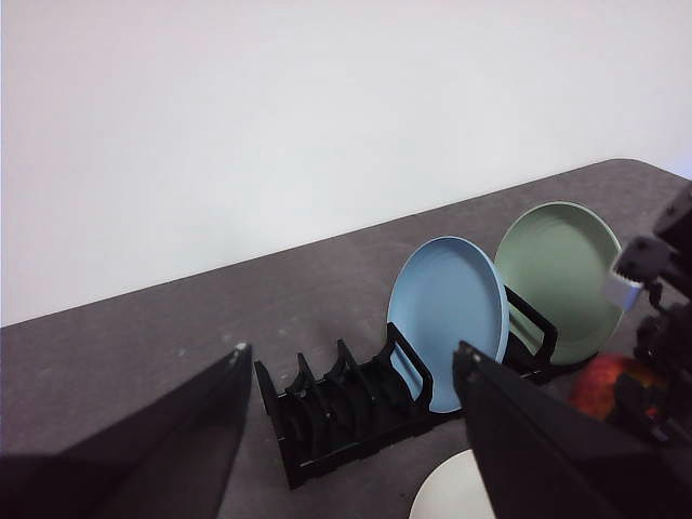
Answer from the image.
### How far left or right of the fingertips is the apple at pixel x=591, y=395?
Around 19 cm to the right.

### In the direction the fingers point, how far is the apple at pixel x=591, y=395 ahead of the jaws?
Roughly 23 cm ahead of the tips.

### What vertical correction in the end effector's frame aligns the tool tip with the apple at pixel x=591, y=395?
The gripper should go 17 cm down.

